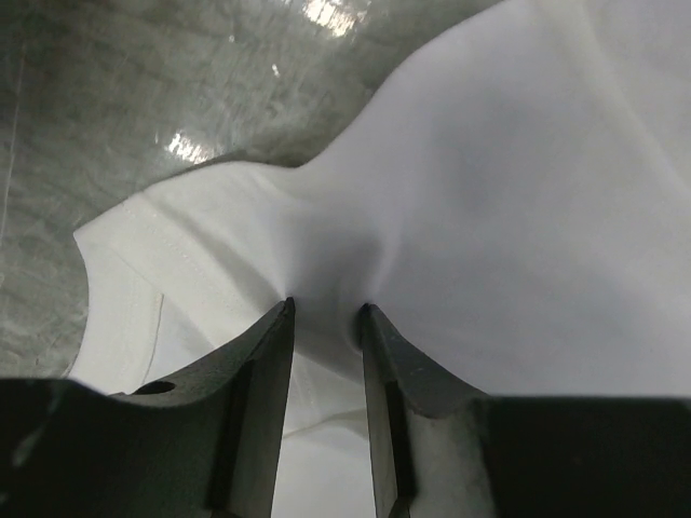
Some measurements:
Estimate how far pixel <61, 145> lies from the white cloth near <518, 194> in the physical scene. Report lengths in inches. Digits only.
5.8
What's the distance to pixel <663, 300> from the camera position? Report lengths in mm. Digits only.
143
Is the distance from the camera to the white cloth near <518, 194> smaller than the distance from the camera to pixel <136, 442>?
No
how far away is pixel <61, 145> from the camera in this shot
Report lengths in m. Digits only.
0.136
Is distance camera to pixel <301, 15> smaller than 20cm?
Yes
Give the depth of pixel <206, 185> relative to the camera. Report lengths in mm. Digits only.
137
